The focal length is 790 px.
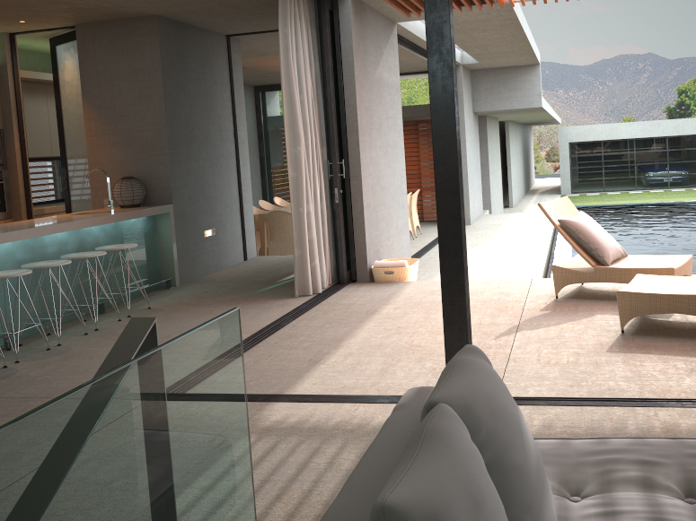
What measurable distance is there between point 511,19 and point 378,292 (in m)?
4.70

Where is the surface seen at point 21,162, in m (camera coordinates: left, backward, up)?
(3.77, -9.30, 1.14)

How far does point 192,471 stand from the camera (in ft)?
5.92

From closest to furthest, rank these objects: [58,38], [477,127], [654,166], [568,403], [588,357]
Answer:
[568,403] < [588,357] < [58,38] < [477,127] < [654,166]

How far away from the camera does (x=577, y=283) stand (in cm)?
737

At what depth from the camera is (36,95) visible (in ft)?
33.1

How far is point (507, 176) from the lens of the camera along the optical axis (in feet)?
96.5

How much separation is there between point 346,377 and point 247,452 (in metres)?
2.83

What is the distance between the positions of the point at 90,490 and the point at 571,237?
19.1ft

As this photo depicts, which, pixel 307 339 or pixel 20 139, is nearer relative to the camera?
pixel 307 339

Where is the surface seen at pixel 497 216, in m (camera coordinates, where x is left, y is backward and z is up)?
(-3.33, -17.57, 0.98)

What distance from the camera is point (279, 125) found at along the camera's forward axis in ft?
58.3

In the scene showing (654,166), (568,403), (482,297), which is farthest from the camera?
(654,166)

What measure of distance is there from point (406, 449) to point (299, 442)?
2.55 m

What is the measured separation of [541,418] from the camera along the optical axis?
12.7 ft

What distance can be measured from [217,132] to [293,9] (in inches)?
111

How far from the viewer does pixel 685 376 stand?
4412 millimetres

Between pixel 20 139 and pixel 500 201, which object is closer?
pixel 20 139

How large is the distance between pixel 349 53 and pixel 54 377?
4.33 m

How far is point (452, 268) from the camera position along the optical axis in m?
3.93

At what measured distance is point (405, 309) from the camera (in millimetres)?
6774

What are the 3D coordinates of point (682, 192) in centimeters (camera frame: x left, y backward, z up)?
(-1253, -2913, 255)

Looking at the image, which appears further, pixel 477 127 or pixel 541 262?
pixel 477 127
